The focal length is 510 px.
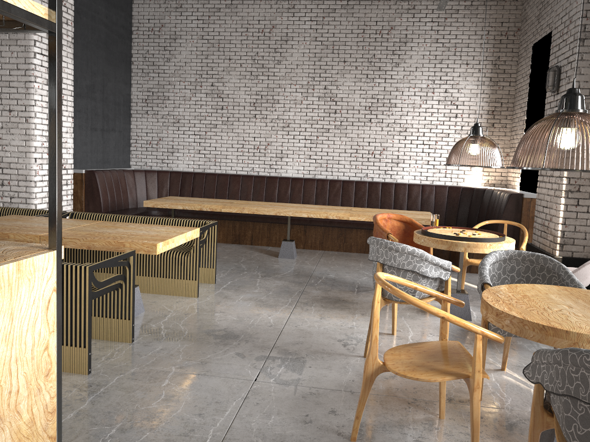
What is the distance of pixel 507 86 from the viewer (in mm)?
8565

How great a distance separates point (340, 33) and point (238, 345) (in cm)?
652

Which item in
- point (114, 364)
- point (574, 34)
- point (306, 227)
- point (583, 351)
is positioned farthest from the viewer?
point (306, 227)

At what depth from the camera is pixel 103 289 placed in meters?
3.65

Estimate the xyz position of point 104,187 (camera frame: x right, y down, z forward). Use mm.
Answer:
(-2947, -351, 7906)

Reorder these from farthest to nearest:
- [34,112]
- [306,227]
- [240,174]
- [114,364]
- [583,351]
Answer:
[240,174], [306,227], [34,112], [114,364], [583,351]

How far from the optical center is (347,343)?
4.15 meters

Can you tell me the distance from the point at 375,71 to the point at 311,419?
279 inches

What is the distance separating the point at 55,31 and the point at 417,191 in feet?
23.2

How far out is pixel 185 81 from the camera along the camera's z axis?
369 inches

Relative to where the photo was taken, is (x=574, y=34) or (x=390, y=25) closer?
(x=574, y=34)

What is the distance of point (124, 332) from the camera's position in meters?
3.92

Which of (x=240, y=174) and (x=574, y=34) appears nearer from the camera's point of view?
(x=574, y=34)

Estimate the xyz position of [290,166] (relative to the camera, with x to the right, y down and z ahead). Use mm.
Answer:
(-78, -794, 9224)

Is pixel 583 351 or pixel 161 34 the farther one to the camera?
pixel 161 34

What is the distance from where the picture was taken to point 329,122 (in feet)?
29.7

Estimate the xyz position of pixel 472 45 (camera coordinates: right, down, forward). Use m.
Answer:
(2.97, -2.77, 8.58)

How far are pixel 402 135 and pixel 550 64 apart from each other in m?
3.27

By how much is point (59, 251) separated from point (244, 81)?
24.5 ft

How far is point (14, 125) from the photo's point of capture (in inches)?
239

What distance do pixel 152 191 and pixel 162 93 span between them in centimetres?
191

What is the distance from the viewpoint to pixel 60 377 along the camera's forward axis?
225 centimetres

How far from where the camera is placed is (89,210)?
7.82m
